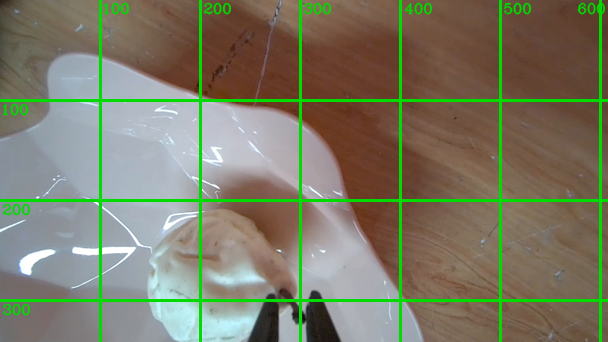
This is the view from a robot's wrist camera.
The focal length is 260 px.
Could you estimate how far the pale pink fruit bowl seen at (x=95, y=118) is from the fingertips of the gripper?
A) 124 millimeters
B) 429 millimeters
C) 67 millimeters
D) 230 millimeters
A) 124 millimeters
